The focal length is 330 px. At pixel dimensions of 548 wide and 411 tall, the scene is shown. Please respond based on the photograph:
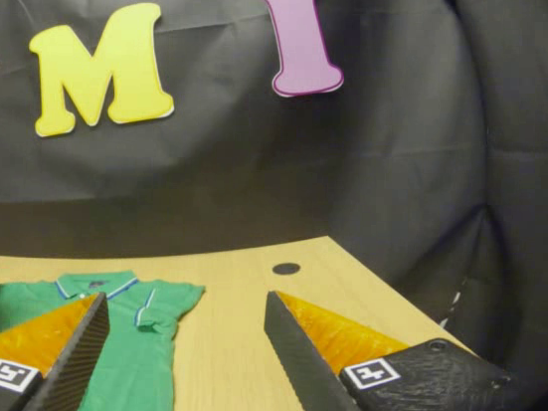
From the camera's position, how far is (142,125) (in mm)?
606

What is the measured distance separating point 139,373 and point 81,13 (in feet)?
2.815

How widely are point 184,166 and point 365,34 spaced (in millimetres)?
524

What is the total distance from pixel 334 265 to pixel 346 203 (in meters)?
0.177

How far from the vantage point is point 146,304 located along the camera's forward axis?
0.480 metres

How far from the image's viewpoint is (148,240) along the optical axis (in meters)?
0.691

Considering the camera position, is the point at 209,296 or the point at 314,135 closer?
the point at 209,296

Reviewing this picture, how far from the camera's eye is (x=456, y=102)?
61.9 centimetres

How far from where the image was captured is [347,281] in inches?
21.75

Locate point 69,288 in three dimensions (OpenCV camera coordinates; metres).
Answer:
(-0.371, 0.197, 0.498)

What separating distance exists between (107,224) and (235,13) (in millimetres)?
617

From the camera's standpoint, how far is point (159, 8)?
0.557m

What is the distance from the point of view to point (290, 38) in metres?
0.574

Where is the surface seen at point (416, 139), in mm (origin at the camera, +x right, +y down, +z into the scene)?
(326, -146, 648)

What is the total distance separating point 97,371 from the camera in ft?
1.005

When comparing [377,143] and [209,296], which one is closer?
[209,296]

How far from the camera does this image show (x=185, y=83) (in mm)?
597

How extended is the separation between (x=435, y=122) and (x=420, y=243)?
0.997ft

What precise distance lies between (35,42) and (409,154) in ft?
3.155

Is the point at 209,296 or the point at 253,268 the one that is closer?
the point at 209,296

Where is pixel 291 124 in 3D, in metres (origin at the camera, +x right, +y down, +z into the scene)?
(0.041, -0.185, 0.639)
